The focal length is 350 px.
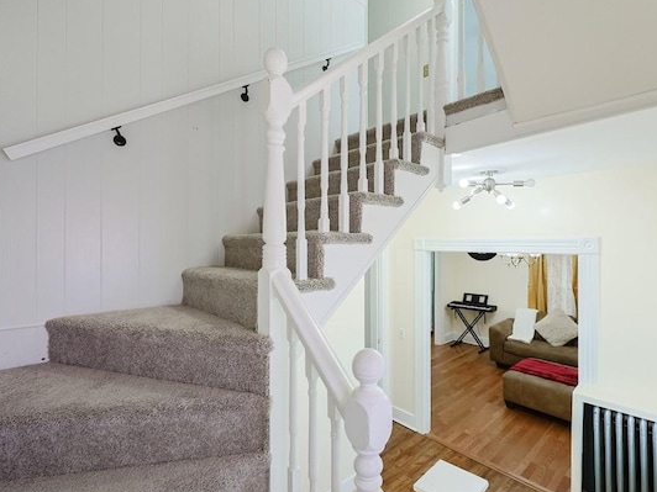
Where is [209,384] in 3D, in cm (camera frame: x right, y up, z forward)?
(-41, -48, 126)

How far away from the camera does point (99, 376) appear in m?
1.39

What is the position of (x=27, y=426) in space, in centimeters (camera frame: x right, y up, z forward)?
(-86, -52, 107)

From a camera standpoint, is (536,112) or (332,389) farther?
(536,112)

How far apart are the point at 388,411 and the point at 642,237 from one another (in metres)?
2.66

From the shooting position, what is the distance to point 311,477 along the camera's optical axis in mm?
1016

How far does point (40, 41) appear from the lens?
5.39 ft

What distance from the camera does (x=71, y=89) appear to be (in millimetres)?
1712

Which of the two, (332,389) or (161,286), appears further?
(161,286)

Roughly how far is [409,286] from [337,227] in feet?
7.96

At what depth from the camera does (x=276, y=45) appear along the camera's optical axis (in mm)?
2462

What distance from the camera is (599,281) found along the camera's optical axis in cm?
259

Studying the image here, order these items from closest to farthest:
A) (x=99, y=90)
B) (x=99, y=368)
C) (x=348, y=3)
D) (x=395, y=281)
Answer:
1. (x=99, y=368)
2. (x=99, y=90)
3. (x=348, y=3)
4. (x=395, y=281)

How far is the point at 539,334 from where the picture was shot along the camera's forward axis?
5.36m

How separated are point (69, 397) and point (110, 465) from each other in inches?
10.3

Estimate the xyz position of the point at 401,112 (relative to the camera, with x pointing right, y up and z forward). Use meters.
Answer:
(0.77, 1.39, 3.66)

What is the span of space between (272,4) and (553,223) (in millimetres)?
2697

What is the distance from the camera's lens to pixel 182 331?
52.0 inches

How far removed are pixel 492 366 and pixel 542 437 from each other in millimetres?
2128

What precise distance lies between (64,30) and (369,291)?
3277mm

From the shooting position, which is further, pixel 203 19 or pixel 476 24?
pixel 476 24

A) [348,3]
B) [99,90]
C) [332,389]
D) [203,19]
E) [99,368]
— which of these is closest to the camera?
[332,389]

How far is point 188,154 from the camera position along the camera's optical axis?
205cm
